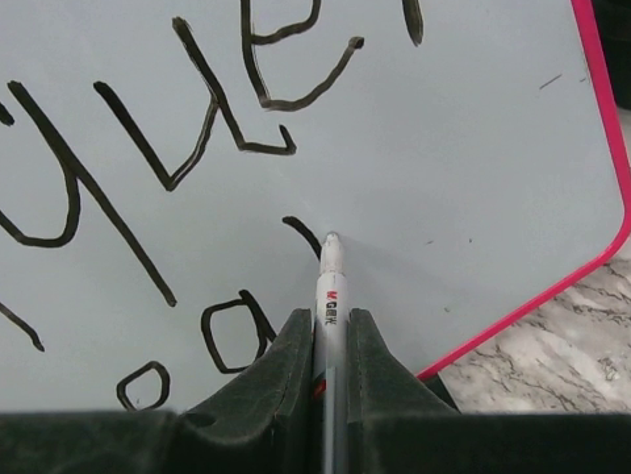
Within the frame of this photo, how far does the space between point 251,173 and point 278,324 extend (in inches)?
2.61

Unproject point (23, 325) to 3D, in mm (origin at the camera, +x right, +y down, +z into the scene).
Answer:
(-99, 30, 181)

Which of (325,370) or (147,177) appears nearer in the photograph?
(325,370)

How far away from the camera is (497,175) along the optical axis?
192 mm

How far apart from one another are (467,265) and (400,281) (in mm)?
30

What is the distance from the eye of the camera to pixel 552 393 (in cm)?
24.0

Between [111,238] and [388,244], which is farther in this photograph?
[388,244]

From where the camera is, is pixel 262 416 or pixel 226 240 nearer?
pixel 262 416

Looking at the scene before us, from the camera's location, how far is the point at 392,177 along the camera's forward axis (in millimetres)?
182

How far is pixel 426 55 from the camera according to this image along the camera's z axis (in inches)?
6.35

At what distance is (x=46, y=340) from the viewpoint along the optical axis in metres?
0.187

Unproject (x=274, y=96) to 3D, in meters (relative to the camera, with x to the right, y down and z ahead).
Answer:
(-0.012, -0.042, 0.158)

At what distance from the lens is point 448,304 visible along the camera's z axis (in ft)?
0.717

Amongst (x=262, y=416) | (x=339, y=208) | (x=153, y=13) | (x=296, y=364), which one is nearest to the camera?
(x=262, y=416)

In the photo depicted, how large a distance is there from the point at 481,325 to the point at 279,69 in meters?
0.148

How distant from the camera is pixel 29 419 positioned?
3.7 centimetres

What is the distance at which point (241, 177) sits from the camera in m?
0.169

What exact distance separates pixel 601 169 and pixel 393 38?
10.8 cm

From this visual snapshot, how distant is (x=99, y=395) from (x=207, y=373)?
0.041 metres

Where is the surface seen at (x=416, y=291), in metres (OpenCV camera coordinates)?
(0.042, 0.023, 0.211)

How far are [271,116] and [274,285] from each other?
0.212ft

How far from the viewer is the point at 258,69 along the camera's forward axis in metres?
0.153

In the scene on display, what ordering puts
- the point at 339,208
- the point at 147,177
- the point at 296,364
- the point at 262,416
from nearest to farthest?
the point at 262,416 < the point at 296,364 < the point at 147,177 < the point at 339,208
